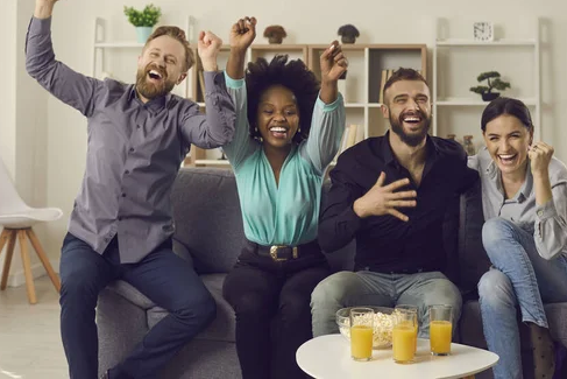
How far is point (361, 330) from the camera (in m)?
1.812
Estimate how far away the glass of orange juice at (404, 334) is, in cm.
179.3
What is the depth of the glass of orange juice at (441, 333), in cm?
185.8
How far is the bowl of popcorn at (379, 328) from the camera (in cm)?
189.0
